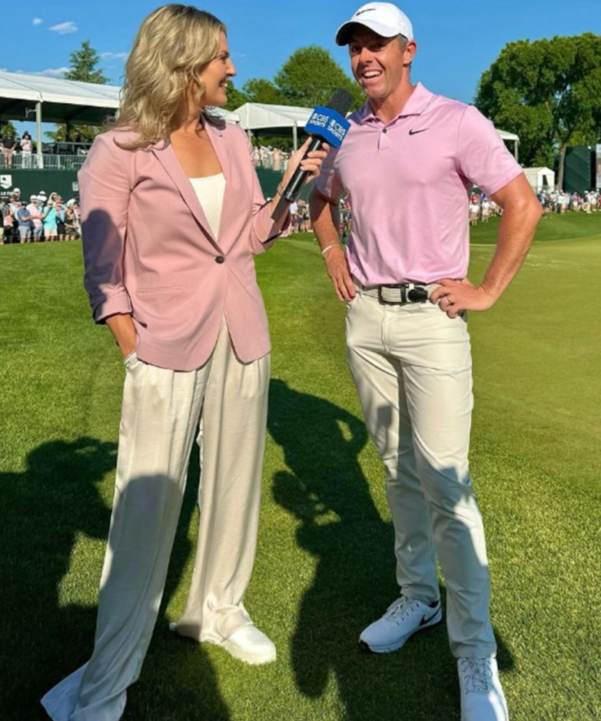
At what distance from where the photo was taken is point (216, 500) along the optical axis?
11.0 ft

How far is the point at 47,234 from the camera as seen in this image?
2516cm

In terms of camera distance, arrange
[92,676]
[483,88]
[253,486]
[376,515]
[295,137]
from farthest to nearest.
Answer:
[483,88] > [295,137] > [376,515] > [253,486] > [92,676]

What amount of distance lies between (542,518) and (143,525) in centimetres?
273

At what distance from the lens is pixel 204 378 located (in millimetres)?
3074

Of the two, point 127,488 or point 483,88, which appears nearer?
point 127,488

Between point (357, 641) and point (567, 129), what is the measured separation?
255 ft

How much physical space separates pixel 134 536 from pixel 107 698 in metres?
0.60

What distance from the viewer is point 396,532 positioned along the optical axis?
3.64 m

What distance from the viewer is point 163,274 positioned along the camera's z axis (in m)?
2.92

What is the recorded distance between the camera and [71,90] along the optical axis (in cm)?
3460

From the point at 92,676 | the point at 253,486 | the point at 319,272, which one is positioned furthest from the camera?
the point at 319,272

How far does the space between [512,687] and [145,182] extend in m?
2.51

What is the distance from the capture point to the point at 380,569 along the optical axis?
4099 mm

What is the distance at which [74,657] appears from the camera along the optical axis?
10.7 ft

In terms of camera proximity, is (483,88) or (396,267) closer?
(396,267)

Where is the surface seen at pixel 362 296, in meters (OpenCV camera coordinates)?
(0.28, -0.29, 3.39)

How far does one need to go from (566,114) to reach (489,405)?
239 ft

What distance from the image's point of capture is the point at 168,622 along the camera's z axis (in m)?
3.60

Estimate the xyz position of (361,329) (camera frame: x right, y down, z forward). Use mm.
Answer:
(275, -140, 3384)

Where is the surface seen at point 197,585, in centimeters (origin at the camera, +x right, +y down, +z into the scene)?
(-47, 103, 346)

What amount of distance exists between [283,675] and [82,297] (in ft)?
30.5

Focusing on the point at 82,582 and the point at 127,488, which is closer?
the point at 127,488
